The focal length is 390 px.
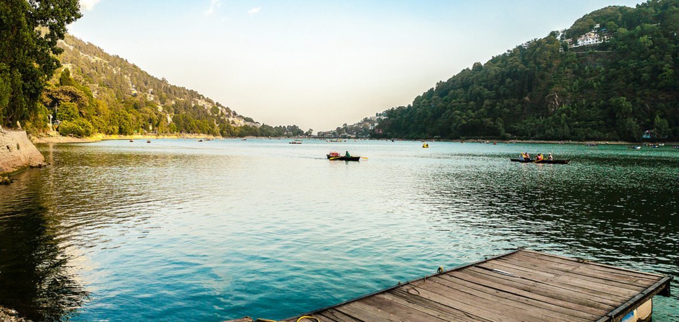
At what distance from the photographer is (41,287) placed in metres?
11.8

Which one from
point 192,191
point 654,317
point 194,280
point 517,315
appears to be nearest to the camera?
point 517,315

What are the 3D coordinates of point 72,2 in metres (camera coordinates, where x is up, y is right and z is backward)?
(18.13, -30.39, -44.28)

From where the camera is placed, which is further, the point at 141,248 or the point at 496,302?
the point at 141,248

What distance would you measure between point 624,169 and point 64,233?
73.1m

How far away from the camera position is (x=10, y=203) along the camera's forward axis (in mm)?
25078

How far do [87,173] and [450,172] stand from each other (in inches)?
1889

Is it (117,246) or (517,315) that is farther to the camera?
(117,246)

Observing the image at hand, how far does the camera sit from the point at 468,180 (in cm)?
4791

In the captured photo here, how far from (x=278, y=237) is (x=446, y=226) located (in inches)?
381

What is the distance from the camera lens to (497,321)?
7.73 m

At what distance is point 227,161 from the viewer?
251ft

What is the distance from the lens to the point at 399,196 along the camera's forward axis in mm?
34469

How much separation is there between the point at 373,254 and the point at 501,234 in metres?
7.82

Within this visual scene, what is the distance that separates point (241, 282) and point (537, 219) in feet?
63.6

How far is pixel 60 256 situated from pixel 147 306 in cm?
673

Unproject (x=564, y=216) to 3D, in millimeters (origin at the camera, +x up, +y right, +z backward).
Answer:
(-3607, 14598, -25250)

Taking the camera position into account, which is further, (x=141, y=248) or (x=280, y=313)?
(x=141, y=248)

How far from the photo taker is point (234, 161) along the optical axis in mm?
78500

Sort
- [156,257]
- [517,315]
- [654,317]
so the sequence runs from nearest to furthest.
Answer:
[517,315], [654,317], [156,257]

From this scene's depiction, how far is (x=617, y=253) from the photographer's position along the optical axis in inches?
659

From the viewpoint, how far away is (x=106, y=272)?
530 inches

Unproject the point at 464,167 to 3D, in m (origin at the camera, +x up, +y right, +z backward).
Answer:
(-1.08, 22.46, -69.75)
